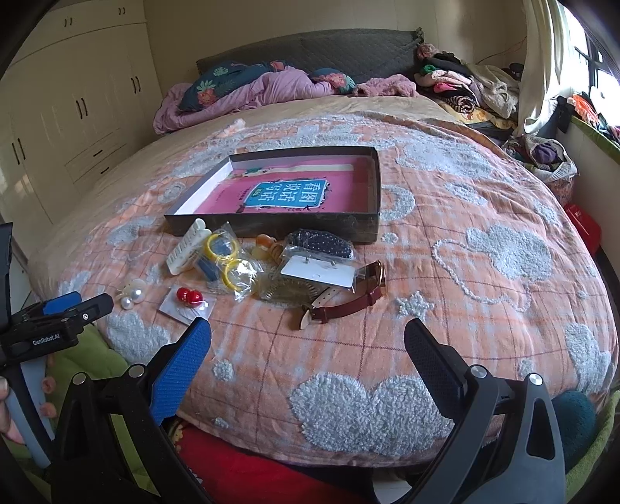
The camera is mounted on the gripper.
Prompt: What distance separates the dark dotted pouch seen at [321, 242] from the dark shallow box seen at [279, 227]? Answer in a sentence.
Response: The actual distance between the dark dotted pouch seen at [321, 242] and the dark shallow box seen at [279, 227] is close to 5.8cm.

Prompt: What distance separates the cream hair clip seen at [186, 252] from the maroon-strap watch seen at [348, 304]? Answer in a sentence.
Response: The actual distance between the cream hair clip seen at [186, 252] and the maroon-strap watch seen at [348, 304] is close to 19.9cm.

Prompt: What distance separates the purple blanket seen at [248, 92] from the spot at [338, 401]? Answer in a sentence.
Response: The actual distance between the purple blanket seen at [248, 92] and the spot at [338, 401] is close to 171.2cm.

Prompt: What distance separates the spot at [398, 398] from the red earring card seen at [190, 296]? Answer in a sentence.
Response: The actual distance between the spot at [398, 398] and the red earring card seen at [190, 296] is close to 21.9cm.

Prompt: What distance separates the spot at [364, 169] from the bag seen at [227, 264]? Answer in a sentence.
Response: The actual distance between the spot at [364, 169] and the bag seen at [227, 264] is close to 29.9cm.

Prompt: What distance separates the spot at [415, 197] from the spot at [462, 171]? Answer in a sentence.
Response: The actual distance between the spot at [415, 197] and the spot at [462, 171] is close to 19.1cm.

